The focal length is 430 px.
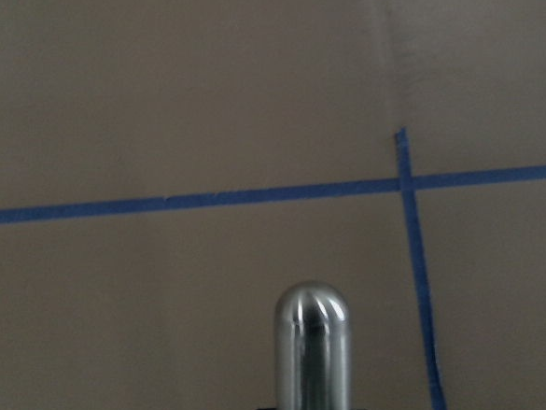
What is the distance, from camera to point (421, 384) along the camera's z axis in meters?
0.28

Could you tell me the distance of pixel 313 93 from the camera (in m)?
0.31

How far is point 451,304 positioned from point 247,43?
0.23m

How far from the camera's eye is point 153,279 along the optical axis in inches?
11.41

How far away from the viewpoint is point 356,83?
0.31m

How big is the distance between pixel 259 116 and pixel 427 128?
0.387 ft

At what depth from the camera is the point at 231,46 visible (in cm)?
30.9

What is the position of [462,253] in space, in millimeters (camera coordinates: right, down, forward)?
(129, 33, 294)

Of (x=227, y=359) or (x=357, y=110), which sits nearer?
(x=227, y=359)

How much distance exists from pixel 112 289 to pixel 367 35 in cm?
25.0

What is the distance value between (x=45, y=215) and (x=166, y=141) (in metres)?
0.09

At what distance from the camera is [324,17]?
1.027ft

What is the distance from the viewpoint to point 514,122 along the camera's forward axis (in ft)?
1.00

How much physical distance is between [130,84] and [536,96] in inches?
11.38

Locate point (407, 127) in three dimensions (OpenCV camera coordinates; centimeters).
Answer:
(9.5, -5.5, 30.3)

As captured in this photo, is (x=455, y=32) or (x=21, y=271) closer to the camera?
(x=21, y=271)

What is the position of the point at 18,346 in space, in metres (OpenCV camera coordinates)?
(-0.165, 0.091, 0.284)

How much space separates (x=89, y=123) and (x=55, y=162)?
34 millimetres

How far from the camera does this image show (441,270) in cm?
29.2

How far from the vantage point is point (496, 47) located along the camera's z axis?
311 mm
